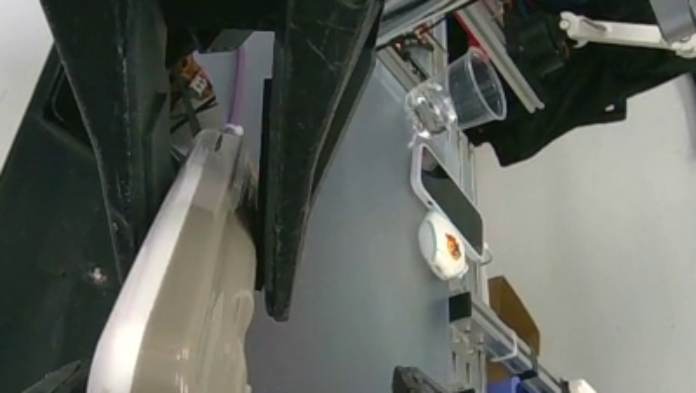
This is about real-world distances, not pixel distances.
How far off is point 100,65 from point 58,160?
32.7 cm

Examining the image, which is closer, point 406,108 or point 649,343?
point 406,108

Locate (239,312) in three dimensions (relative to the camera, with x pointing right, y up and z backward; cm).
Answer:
(-2.0, -2.1, -13.7)

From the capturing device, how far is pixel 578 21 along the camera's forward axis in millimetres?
1424

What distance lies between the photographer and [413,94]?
3.109ft

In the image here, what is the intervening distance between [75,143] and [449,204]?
20.97 inches

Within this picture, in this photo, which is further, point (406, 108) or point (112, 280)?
point (406, 108)

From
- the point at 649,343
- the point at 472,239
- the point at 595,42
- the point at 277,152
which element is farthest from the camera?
the point at 649,343

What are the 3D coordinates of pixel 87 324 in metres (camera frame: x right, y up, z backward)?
(-0.151, -0.074, -0.421)

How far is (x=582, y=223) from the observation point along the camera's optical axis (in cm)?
268.8

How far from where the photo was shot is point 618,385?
2308mm

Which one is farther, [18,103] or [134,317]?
[18,103]

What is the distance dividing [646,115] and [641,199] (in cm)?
35.1

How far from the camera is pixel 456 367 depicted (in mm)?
802

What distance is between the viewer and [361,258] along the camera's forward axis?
715mm

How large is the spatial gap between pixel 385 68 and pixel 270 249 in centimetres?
78.2

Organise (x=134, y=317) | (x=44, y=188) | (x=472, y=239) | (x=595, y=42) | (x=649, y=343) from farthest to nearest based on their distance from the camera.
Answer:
(x=649, y=343)
(x=595, y=42)
(x=472, y=239)
(x=44, y=188)
(x=134, y=317)

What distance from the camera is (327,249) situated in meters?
0.673

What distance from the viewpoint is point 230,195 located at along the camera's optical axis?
0.166 m

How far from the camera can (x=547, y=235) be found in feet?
8.972

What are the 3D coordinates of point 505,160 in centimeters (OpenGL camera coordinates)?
(34.2, 7.3, -172.5)

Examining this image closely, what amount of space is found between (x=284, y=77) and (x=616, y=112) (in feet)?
5.688

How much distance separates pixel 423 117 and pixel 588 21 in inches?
24.97
